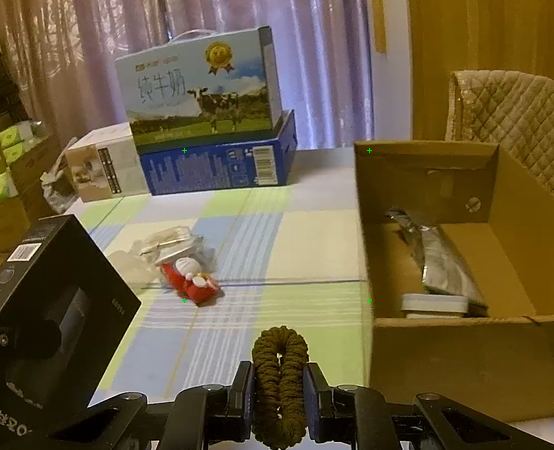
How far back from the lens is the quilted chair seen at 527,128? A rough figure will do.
672 mm
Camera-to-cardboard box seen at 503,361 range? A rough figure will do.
203 mm
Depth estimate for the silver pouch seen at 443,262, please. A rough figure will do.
369 mm
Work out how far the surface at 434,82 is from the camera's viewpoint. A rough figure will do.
722 mm
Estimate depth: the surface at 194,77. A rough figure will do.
605 mm
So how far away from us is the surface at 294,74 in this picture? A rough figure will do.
1531 mm
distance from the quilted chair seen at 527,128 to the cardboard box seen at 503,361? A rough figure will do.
693 mm
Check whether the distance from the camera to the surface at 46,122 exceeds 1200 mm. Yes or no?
Yes
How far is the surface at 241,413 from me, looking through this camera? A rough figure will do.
86 mm
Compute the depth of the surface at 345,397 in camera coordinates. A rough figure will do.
92 mm
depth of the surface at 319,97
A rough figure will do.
1560 mm
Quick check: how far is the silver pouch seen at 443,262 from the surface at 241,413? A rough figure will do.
338 mm
